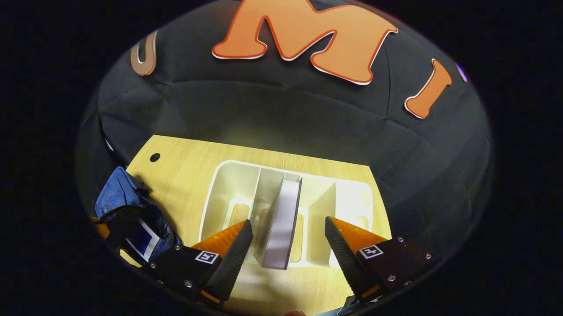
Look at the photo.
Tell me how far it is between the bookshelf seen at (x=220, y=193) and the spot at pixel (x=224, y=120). 0.270 m.
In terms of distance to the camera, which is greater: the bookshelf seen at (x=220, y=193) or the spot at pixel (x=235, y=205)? The spot at pixel (x=235, y=205).
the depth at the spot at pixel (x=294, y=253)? 0.304 m.
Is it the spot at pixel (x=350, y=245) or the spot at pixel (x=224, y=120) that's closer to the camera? The spot at pixel (x=350, y=245).
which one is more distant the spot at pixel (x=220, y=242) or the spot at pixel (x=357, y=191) The spot at pixel (x=357, y=191).
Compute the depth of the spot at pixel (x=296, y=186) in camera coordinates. 0.209 m.
